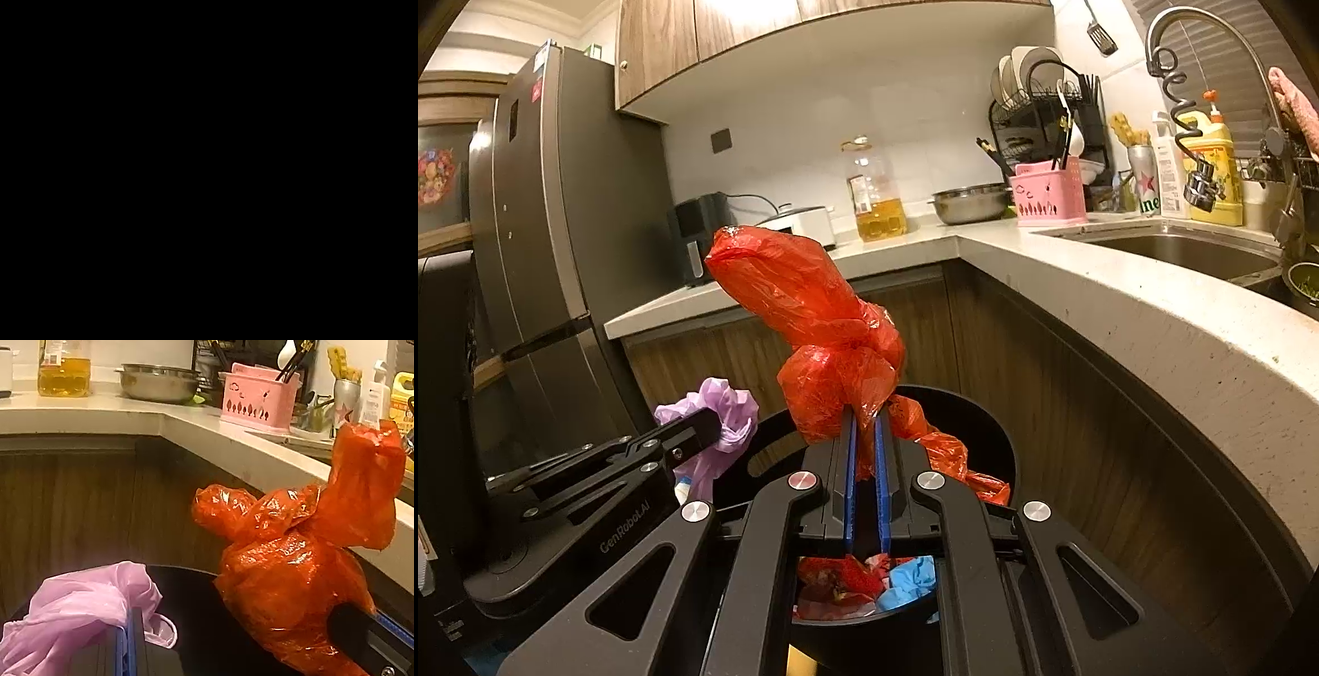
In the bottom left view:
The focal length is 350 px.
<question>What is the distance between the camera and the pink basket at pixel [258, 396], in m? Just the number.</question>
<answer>0.700</answer>
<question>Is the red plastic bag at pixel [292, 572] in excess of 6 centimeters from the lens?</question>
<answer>yes</answer>
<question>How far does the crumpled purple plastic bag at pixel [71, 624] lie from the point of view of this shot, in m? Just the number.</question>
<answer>0.104</answer>
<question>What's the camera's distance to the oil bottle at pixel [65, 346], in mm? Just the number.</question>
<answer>845</answer>
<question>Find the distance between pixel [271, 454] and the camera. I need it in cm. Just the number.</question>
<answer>41.8</answer>
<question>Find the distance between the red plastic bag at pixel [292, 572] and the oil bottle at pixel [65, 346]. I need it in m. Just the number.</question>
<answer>0.952</answer>
